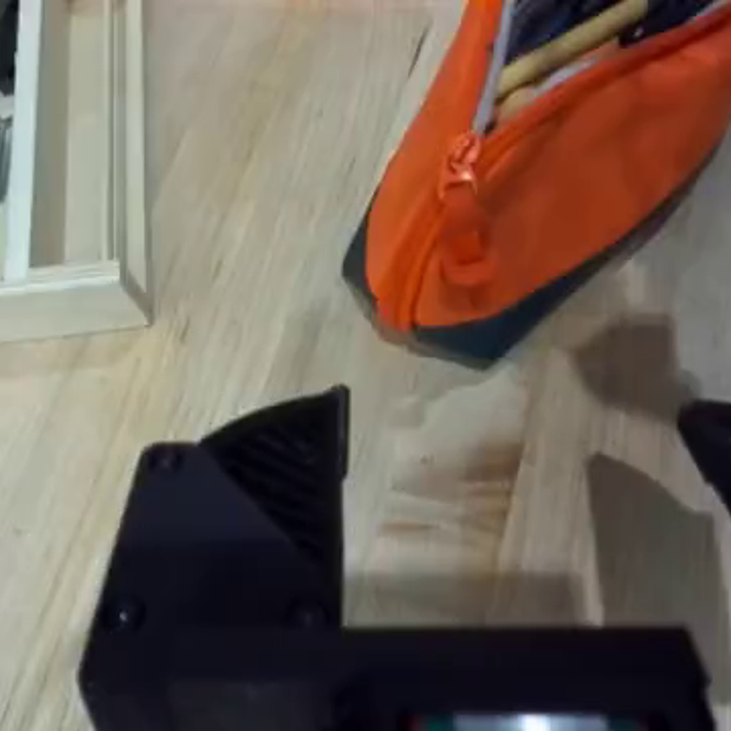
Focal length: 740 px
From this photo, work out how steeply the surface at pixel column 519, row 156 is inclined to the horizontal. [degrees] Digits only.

67

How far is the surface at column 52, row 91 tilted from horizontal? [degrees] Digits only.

89

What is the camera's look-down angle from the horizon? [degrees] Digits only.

70

